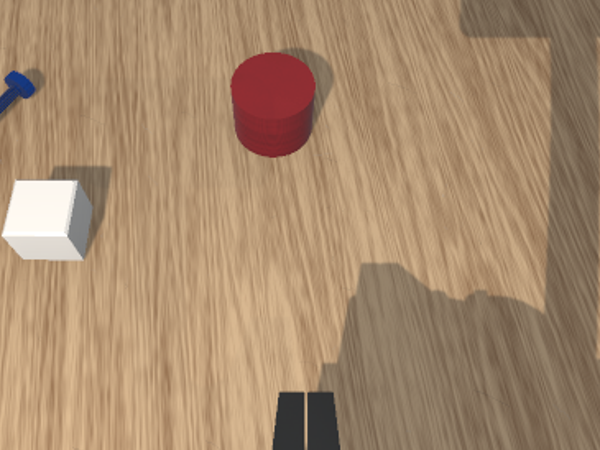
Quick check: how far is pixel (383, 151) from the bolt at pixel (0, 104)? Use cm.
Approx. 18.9 cm
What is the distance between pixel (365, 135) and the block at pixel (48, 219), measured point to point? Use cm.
Approx. 15.4 cm
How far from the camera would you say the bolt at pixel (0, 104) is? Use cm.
Approx. 30.3 cm
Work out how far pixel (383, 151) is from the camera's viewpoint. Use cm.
Approx. 30.8 cm
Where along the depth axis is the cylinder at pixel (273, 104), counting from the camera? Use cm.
Approx. 28.0 cm
